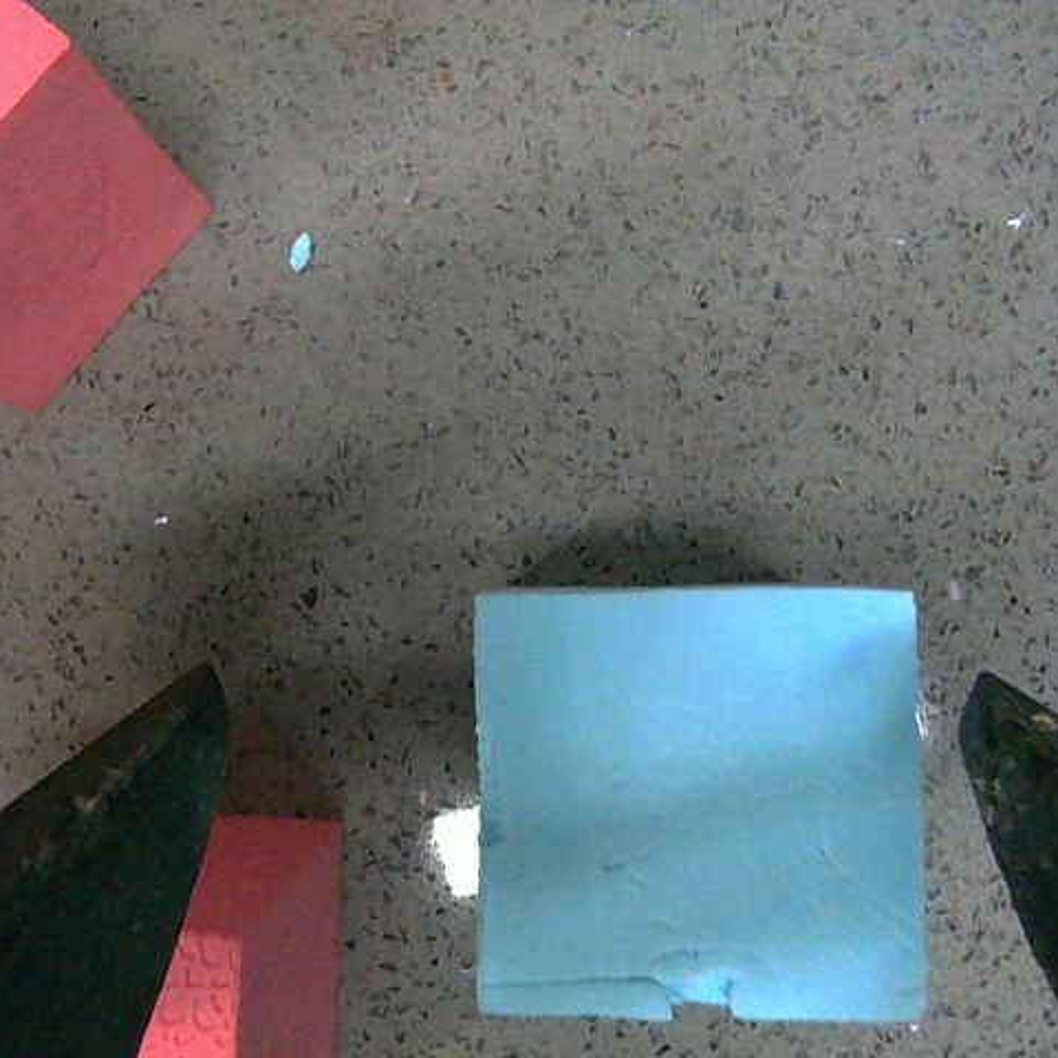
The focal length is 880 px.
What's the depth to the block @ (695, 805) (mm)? The distance from the camera to the block @ (695, 805) is 115 millimetres.
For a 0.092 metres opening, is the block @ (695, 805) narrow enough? Yes.
